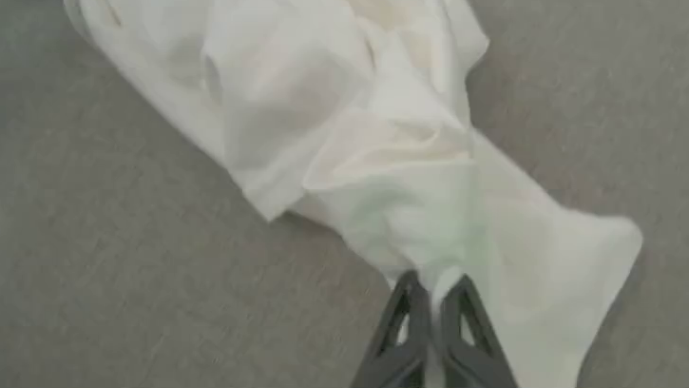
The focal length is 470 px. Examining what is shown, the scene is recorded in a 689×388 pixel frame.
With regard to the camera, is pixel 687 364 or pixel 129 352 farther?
pixel 129 352

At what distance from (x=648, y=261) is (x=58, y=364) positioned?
0.726 ft

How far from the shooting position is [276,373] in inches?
6.51

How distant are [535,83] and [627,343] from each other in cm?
11.5

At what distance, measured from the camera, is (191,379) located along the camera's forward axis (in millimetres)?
172

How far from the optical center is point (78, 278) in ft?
0.669

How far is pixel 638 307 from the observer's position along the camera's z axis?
0.480 ft

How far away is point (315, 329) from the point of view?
169 mm

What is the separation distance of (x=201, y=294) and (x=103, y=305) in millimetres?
42

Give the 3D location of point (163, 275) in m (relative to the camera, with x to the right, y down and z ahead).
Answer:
(-0.067, 0.031, 0.191)

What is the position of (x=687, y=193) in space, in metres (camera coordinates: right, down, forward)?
(0.133, -0.001, 0.161)

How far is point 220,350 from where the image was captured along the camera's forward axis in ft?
0.570

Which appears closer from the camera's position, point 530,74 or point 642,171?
point 642,171

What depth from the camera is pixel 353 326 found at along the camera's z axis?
0.167 metres

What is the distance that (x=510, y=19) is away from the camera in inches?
8.56

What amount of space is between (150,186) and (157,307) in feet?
0.170

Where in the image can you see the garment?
[288, 47]
